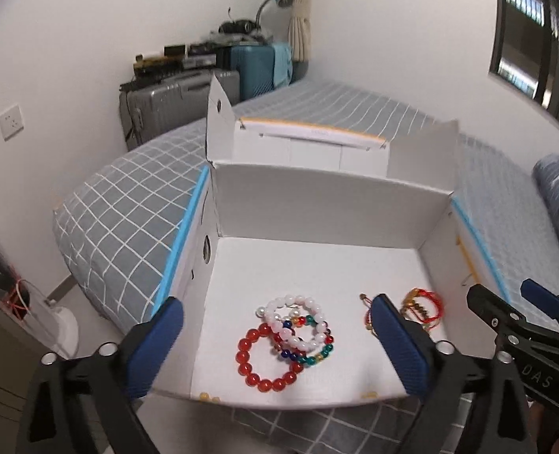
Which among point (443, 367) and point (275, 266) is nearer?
point (443, 367)

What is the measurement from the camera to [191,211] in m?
0.203

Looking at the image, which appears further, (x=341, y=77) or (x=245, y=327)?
(x=341, y=77)

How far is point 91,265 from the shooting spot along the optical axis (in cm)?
29.2

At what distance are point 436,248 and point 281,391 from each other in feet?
0.958

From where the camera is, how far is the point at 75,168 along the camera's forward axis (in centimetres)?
63.9

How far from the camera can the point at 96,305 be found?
32.1 centimetres

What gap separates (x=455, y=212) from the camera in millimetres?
271

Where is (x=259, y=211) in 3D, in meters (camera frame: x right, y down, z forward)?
(-0.025, -0.020, 0.308)

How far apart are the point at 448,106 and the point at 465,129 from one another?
14.7cm

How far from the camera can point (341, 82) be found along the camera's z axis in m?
1.131

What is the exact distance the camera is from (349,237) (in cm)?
34.2

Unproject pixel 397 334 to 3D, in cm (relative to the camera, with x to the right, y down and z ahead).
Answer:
(4.8, 4.3, 8.2)

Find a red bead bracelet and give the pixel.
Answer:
(266, 356)

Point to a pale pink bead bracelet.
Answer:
[298,323]

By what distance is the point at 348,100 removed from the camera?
97.4cm

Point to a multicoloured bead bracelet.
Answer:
(309, 354)

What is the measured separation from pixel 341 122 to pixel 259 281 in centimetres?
73.8

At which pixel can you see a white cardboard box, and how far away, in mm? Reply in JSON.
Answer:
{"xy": [329, 204], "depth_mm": 301}

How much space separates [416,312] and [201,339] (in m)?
0.269
